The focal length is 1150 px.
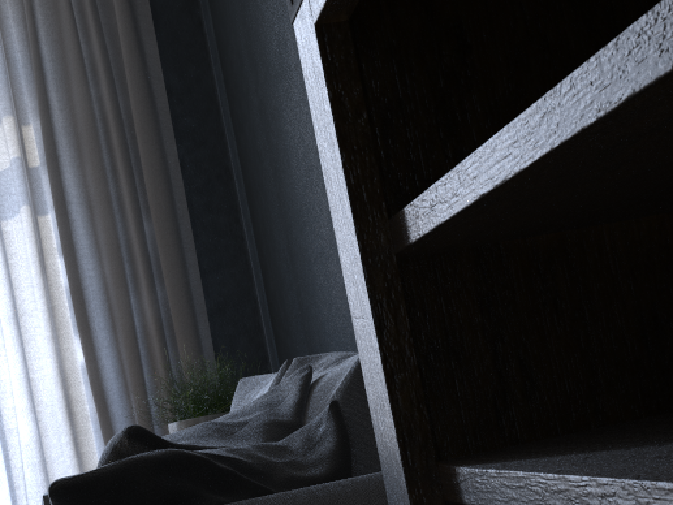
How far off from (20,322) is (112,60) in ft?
3.57

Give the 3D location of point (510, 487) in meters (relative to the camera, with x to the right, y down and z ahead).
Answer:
(0.13, 0.18, 0.86)

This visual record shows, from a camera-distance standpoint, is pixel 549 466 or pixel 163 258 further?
pixel 163 258

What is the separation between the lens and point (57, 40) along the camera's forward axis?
14.8 feet

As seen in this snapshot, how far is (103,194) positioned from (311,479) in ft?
10.1

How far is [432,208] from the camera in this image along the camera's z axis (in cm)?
94

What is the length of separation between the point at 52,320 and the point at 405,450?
345cm

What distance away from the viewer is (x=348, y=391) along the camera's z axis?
5.14ft

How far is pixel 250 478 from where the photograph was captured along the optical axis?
1454 mm

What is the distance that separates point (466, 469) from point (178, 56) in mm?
3993

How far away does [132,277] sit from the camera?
14.4 feet

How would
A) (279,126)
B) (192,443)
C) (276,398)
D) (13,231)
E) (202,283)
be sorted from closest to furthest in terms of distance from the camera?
(192,443)
(276,398)
(279,126)
(13,231)
(202,283)

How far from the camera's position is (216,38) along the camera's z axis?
457 centimetres

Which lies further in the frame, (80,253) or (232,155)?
(232,155)

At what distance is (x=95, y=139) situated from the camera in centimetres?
442

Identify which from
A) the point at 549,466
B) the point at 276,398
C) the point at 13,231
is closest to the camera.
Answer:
the point at 549,466

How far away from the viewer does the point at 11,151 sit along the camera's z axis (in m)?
4.40

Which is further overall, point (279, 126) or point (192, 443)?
point (279, 126)

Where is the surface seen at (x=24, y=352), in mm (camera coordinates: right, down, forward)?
(-1163, 370, 4246)

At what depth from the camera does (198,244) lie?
4.65 meters

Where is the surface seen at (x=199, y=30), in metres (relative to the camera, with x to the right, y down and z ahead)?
(-0.56, -0.90, 4.80)

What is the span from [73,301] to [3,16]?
3.67 feet

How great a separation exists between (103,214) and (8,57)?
0.69m
